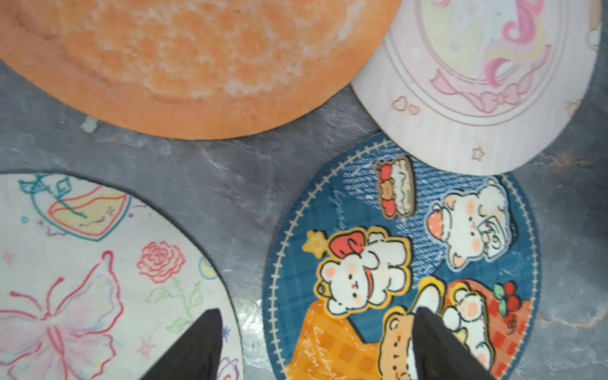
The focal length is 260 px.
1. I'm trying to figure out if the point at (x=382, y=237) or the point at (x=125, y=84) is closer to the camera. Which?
Pretty sure it's the point at (x=125, y=84).
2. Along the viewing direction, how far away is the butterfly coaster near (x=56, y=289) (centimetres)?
That's 12.6 cm.
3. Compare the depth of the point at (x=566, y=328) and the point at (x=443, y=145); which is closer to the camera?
The point at (x=443, y=145), I think.
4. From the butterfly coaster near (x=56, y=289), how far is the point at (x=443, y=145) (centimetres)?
That's roughly 20.9 cm.
